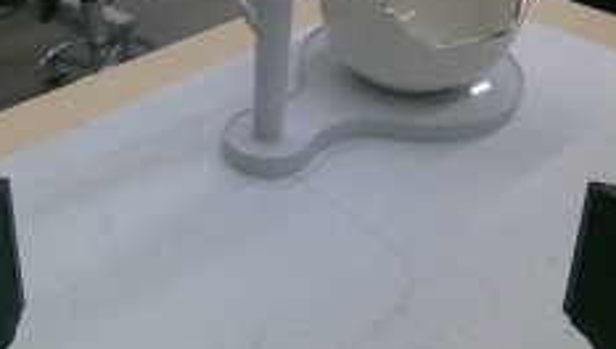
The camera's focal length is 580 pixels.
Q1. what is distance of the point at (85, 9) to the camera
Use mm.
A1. approx. 1271mm

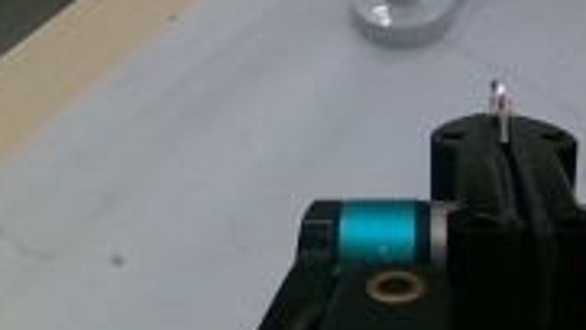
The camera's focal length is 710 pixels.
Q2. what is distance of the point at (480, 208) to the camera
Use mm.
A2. approx. 84mm

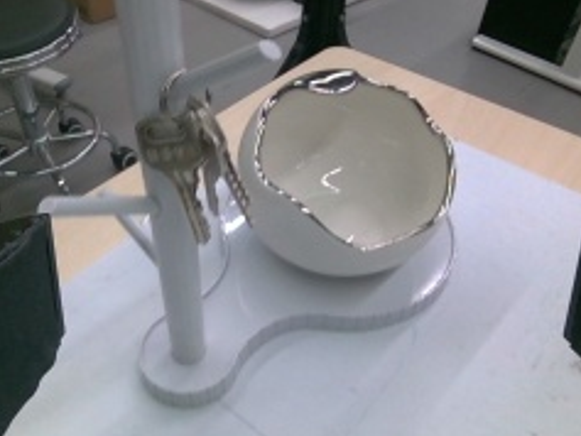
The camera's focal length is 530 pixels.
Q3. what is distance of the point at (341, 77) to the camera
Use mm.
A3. approx. 330mm

